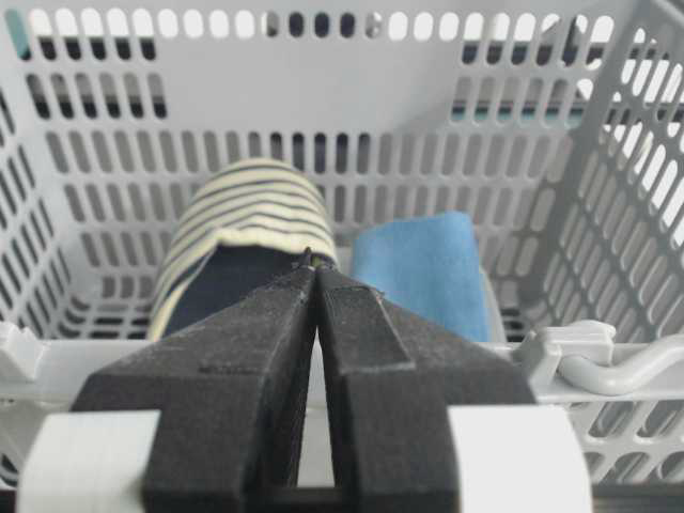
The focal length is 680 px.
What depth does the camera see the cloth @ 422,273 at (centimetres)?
41.0 centimetres
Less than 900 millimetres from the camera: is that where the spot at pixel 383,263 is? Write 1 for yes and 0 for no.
1
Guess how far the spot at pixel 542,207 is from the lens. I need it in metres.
0.525 metres
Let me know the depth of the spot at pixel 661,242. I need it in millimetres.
363 millimetres
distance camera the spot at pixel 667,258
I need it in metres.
0.356 metres
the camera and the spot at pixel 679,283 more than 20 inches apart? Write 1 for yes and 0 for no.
0
